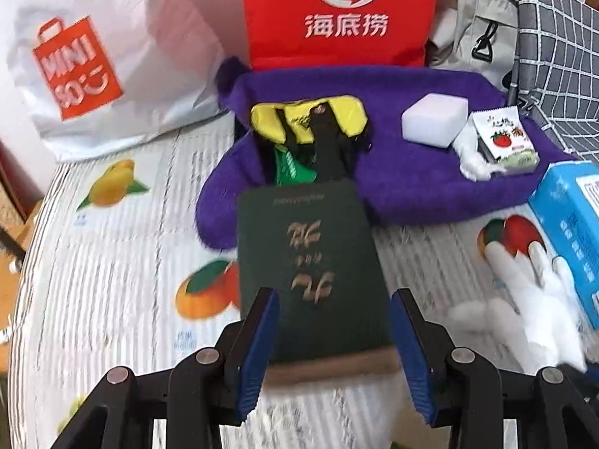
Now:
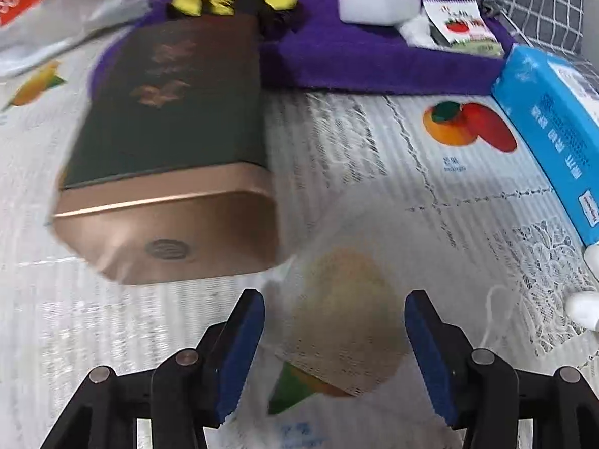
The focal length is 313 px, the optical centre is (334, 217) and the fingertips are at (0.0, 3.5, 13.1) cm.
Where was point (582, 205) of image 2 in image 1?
[593, 301]
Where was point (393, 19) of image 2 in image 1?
[449, 139]
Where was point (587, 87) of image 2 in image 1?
out of view
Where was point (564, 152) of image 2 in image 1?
[583, 260]
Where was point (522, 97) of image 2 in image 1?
[554, 212]
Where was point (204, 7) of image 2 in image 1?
[288, 135]
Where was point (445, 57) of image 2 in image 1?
[495, 186]
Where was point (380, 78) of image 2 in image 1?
[445, 213]
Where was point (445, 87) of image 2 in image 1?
[493, 207]
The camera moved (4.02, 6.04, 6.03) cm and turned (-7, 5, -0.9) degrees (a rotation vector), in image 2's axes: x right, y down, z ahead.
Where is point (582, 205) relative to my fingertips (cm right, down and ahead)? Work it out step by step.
Match in image 1: (593, 301)
Lens distortion: too large to triangulate
Depth by eye ~ 16.7 cm
Right of the camera ~ 17.2 cm
Down from the camera ~ -0.8 cm
Offset = (right, down, depth) - fingertips = (17.2, -0.8, 16.7) - (0.0, 3.5, 13.1) = (17.2, -4.3, 3.6) cm
Between the fingers? no
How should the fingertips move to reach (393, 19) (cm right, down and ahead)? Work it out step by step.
Match in image 1: (449, 139)
Lens distortion: too large to triangulate
Depth by eye ~ 23.2 cm
Right of the camera ~ 5.2 cm
Down from the camera ~ -17.4 cm
Offset = (right, down, depth) - fingertips = (5.2, -17.4, 23.2) - (0.0, 3.5, 13.1) = (5.2, -20.9, 10.1) cm
Between the fingers? no
